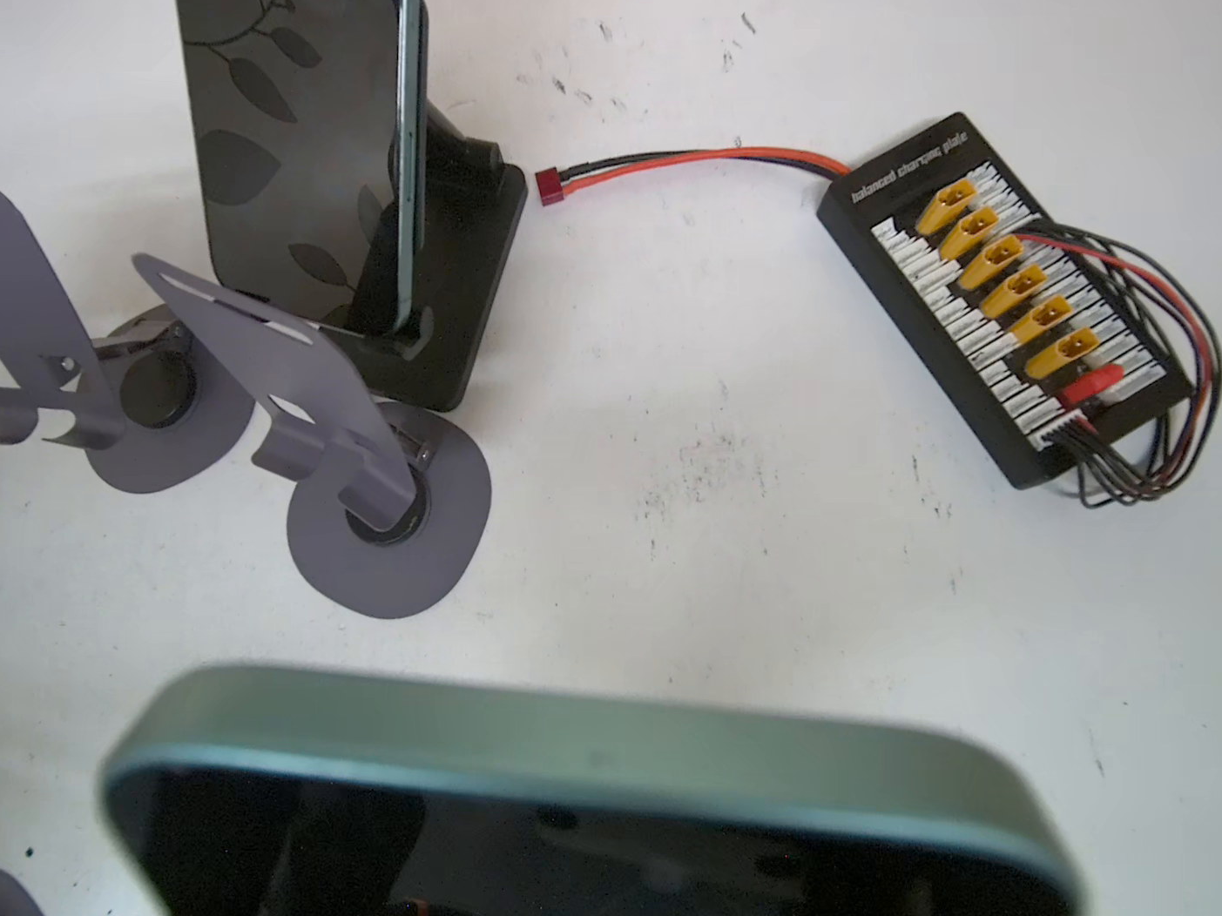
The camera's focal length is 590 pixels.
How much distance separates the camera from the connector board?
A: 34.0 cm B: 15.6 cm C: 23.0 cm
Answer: C
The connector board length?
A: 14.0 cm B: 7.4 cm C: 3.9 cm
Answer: A
